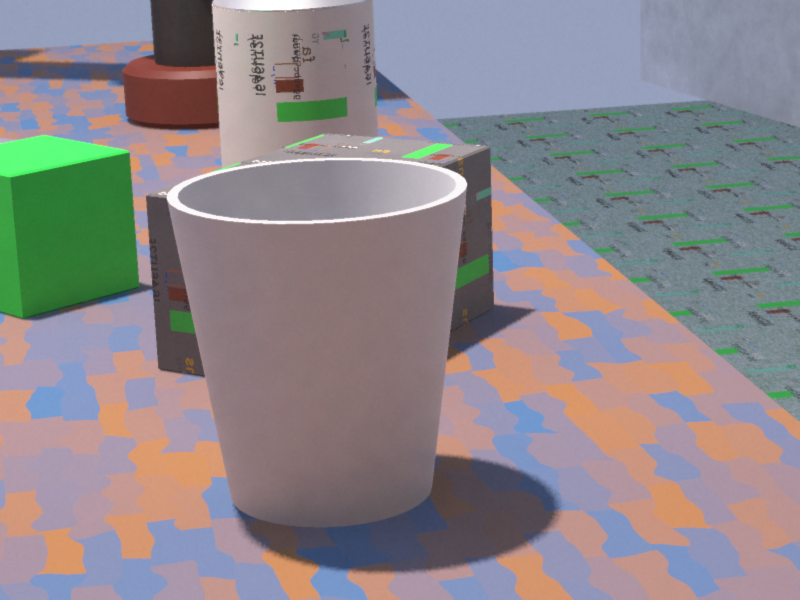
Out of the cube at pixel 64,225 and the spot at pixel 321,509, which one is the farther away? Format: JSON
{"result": "cube at pixel 64,225"}
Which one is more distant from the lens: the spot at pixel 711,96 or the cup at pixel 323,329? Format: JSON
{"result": "spot at pixel 711,96"}
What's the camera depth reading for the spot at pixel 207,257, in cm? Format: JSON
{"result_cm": 55.5}
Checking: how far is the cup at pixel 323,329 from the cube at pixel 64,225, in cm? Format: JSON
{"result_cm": 28.3}
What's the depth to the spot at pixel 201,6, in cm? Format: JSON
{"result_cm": 118.3}
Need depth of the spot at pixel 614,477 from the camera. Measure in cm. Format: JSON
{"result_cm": 60.6}
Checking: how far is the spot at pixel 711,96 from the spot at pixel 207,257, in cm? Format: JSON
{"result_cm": 508.5}
